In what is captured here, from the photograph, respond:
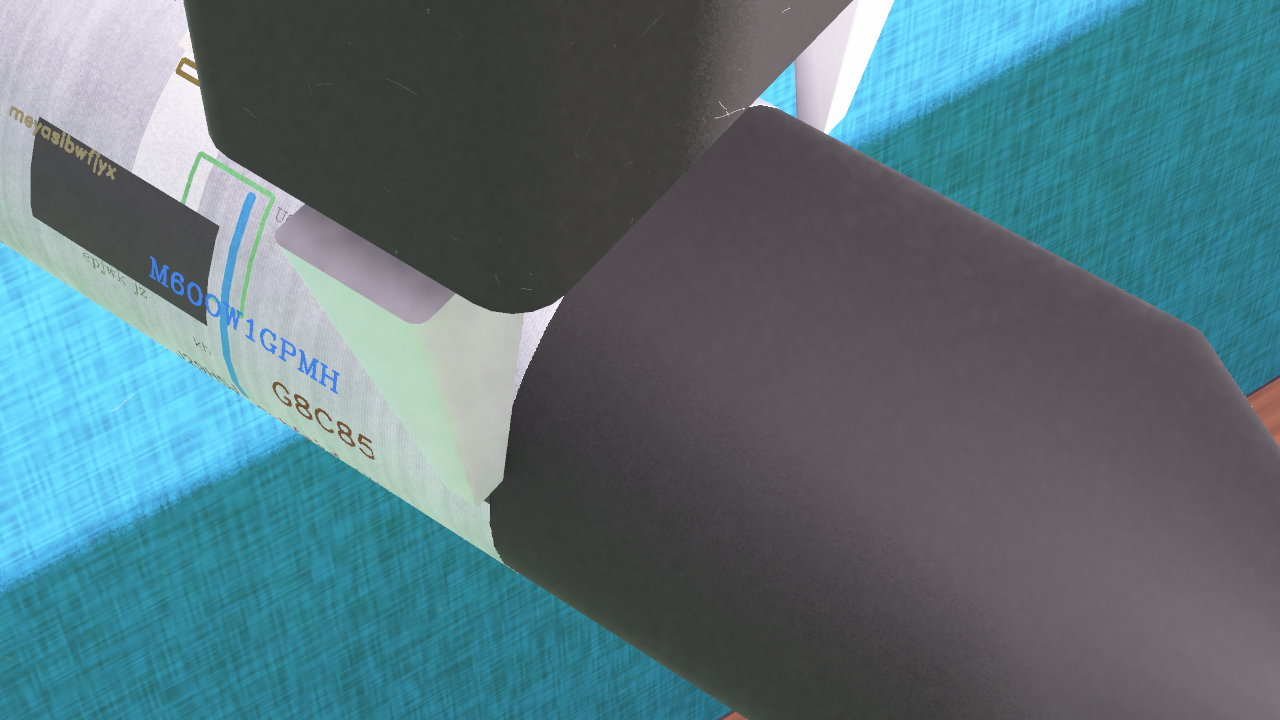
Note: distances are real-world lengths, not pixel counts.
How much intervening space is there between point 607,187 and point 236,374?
0.445 ft

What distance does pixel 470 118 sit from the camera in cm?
24.9

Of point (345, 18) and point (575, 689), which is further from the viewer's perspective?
point (575, 689)

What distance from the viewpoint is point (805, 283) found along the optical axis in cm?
33.9

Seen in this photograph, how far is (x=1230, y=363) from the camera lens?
1.47m

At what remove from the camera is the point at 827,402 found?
13.05 inches

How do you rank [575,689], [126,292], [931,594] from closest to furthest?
[931,594] → [126,292] → [575,689]

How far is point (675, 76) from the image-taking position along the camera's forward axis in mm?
271

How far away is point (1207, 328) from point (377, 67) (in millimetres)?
1219

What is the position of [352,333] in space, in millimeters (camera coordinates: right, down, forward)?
(-38, -3, 305)

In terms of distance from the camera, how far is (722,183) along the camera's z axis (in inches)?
13.81

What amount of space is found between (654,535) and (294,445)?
25.00 inches

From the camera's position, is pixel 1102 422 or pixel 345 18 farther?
pixel 1102 422

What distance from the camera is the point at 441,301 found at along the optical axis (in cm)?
28.5

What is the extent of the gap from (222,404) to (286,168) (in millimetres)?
650

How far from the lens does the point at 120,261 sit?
1.271 feet

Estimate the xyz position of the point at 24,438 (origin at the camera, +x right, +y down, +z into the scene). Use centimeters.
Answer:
(-22.8, 2.9, 86.4)

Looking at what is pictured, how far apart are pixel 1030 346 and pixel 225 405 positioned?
0.63 metres

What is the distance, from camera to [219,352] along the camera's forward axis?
0.39 meters

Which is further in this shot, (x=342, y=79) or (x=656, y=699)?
(x=656, y=699)

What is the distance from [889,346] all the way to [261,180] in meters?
0.10

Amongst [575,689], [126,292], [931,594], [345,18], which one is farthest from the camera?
[575,689]

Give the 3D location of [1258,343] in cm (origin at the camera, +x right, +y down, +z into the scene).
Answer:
(39.1, -1.0, 147.3)
